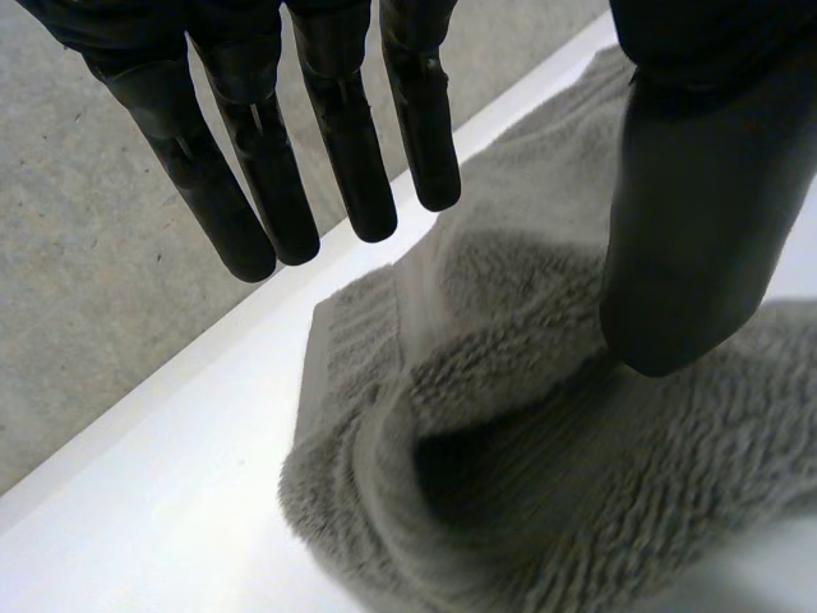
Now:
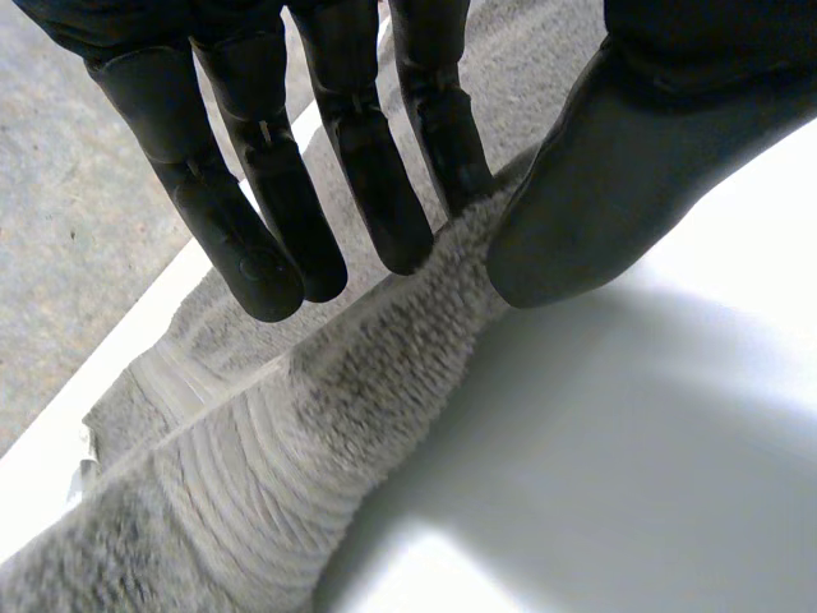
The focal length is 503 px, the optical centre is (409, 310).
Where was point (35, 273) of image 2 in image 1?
[116, 288]
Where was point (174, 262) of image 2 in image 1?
[247, 299]
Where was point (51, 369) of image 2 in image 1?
[107, 385]
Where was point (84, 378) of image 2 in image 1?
[136, 401]
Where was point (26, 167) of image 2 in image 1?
[133, 188]
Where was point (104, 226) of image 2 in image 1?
[189, 254]
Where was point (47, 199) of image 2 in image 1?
[145, 220]
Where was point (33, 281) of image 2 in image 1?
[112, 295]
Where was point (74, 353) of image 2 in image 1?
[132, 372]
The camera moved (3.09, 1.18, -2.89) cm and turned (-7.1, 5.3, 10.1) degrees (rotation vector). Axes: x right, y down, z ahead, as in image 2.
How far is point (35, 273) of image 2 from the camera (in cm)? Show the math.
Match in image 1: (116, 288)
Lens distortion: small
Corrected for the turn = (116, 288) rotated by (7.1, -5.3, -10.1) degrees = (43, 282)
Shift in y = 282 − 273 = 9 px, too small to triangulate
Depth ≈ 55.6 cm
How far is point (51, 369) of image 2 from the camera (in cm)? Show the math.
Match in image 1: (107, 385)
Lens distortion: small
Corrected for the turn = (107, 385) rotated by (7.1, -5.3, -10.1) degrees = (60, 383)
Shift in y = 383 − 369 = 14 px
Pixels from centre = 383 − 310 = 73 px
Depth = (focal length × move down − pixels from centre × move ahead) / shift = (503 × 1.18 − 73 × (-2.89)) / 14 = (593.54 − (-210.97)) / 14 = 804.51 / 14 = 57.5 cm
